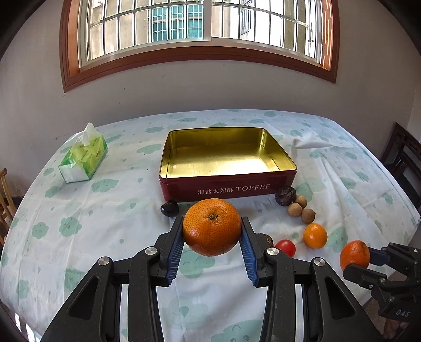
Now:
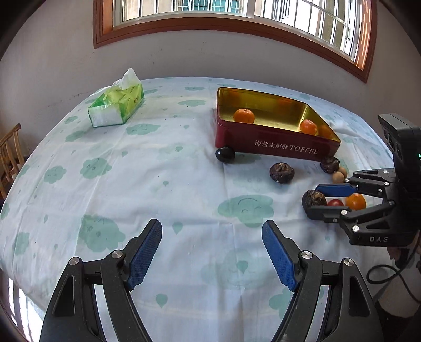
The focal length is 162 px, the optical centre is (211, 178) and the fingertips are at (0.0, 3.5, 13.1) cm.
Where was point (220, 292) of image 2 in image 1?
[166, 330]
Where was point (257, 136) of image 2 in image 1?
[199, 186]
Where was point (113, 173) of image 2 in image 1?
[83, 232]
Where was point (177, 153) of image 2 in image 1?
[131, 210]
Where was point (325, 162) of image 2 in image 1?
[279, 195]
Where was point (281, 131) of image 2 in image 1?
[224, 177]
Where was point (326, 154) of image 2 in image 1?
[282, 184]
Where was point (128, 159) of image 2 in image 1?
[93, 218]
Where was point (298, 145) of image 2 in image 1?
[245, 185]
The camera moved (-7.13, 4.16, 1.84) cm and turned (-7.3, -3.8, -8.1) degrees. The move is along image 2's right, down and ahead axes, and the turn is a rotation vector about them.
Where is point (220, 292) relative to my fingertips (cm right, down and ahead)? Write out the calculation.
Match in image 1: (166, 330)
Lens distortion: too large to triangulate
Depth by eye ≈ 12.0 cm
Right of the camera ≈ 0.8 cm
Down from the camera ≈ 10.3 cm
Offset = (right, down, depth) − fingertips = (0.8, 10.3, 12.0) − (0.0, 3.5, 13.1) = (0.8, 6.8, -1.1) cm
Between the fingers? no
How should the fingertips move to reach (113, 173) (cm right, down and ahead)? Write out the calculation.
Match in image 1: (83, 232)
Lens distortion: too large to triangulate
Depth by eye ≈ 20.4 cm
Right of the camera ≈ -14.2 cm
Down from the camera ≈ -0.7 cm
Offset = (right, down, depth) − fingertips = (-14.2, -0.7, 20.4) − (0.0, 3.5, 13.1) = (-14.2, -4.2, 7.3) cm
Between the fingers? no
